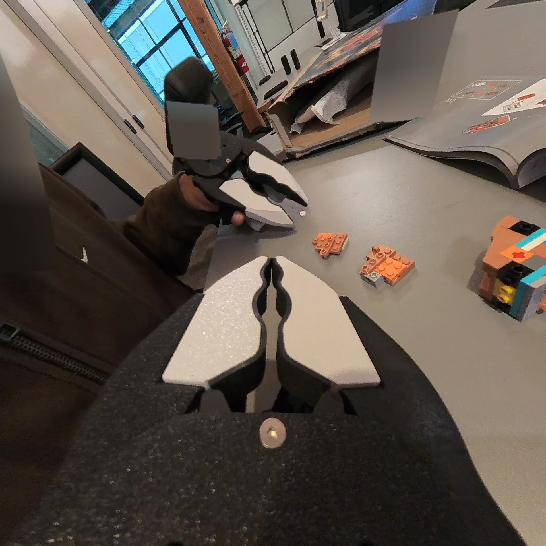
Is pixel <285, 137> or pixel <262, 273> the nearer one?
pixel <262, 273>
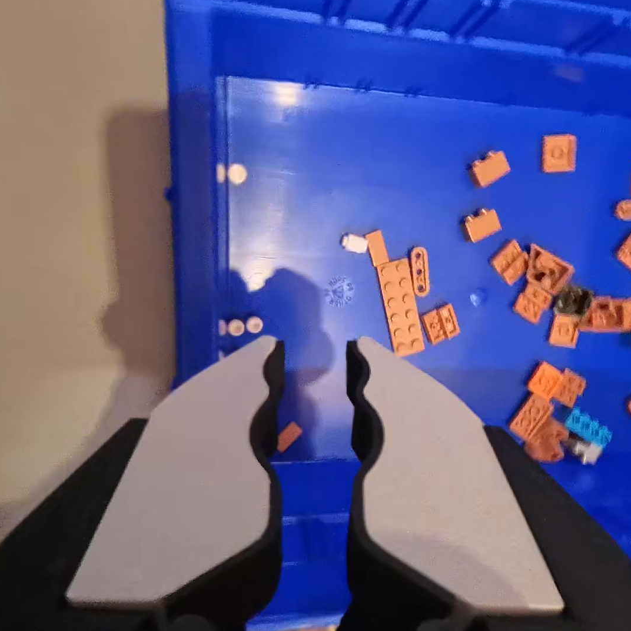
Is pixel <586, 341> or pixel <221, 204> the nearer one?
pixel <221, 204>
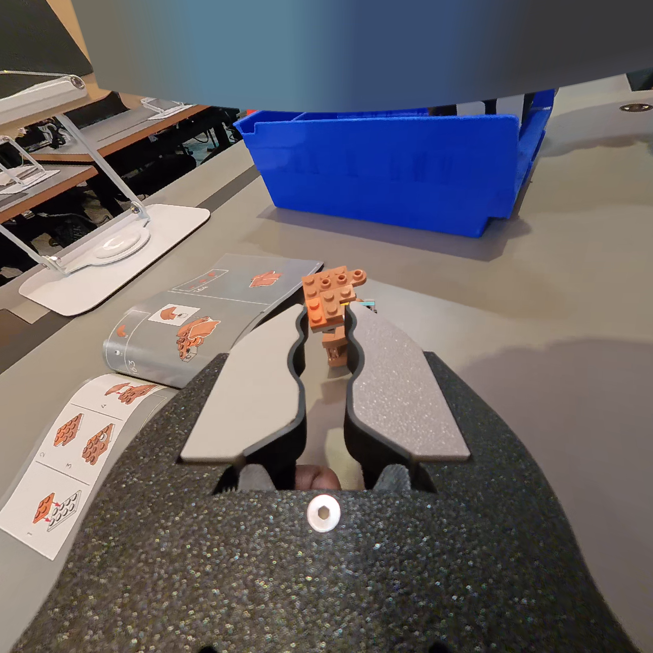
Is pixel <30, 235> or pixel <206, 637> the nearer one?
pixel <206, 637>
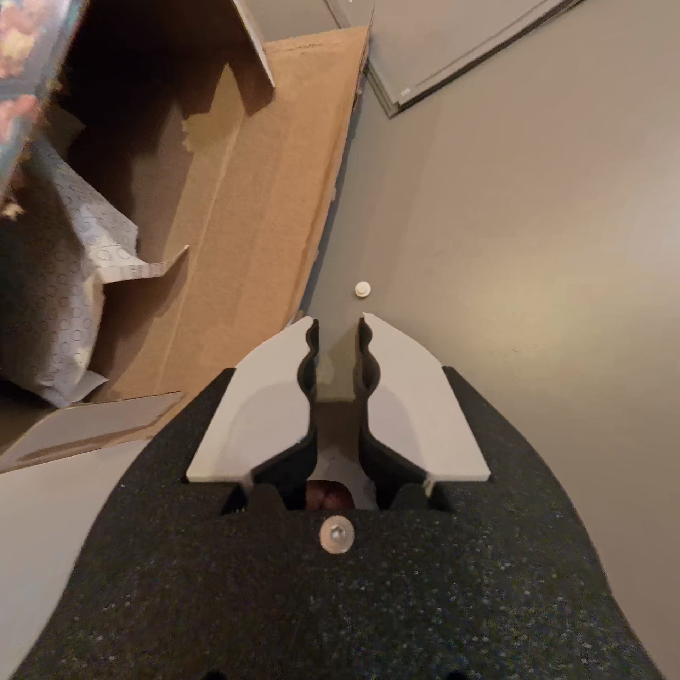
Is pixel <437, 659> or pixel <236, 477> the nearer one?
pixel <437, 659>
